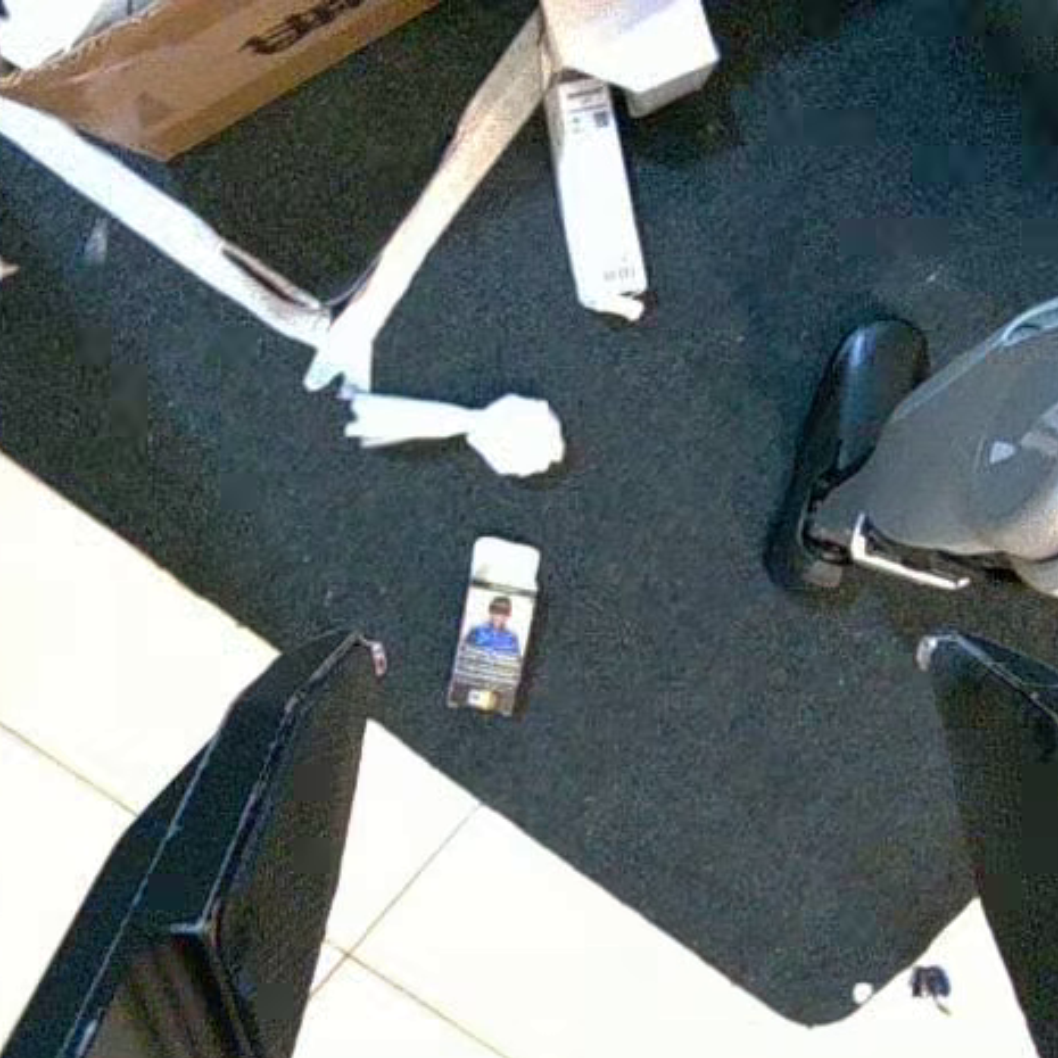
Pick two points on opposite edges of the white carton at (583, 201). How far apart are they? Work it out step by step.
Real size ≈ 4.7 cm
Endpoints: (557, 207), (631, 193)
Size in pixels = √((631 − 557)² + (207 − 193)²) = 75 px
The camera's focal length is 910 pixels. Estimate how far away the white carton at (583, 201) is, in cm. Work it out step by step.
Depth = focal length × real size / size in pixels = 910 × 4.7 / 75 = 57.0 cm
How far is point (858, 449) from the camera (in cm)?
57.8
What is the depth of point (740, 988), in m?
0.725
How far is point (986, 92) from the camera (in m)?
0.582
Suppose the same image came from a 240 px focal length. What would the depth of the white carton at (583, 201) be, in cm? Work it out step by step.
Depth = focal length × real size / size in pixels = 240 × 4.7 / 75 = 15.0 cm
